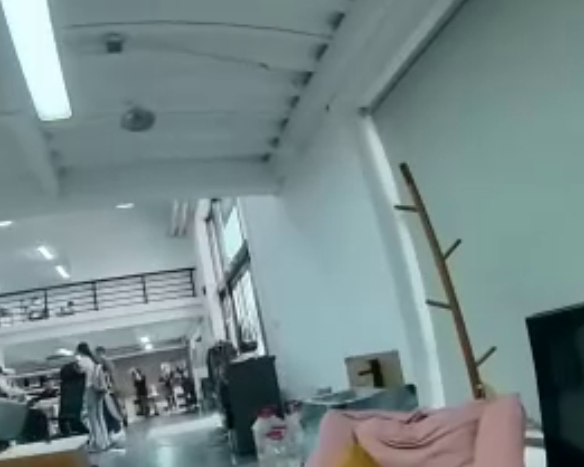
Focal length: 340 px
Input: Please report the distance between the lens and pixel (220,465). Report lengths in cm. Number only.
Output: 232.4
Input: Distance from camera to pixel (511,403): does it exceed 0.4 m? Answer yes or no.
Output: Yes
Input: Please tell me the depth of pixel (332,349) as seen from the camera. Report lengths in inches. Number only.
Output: 97.4
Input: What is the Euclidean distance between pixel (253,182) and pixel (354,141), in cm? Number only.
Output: 117.4
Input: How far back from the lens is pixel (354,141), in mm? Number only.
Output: 2251
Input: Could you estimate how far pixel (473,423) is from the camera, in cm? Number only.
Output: 74.9
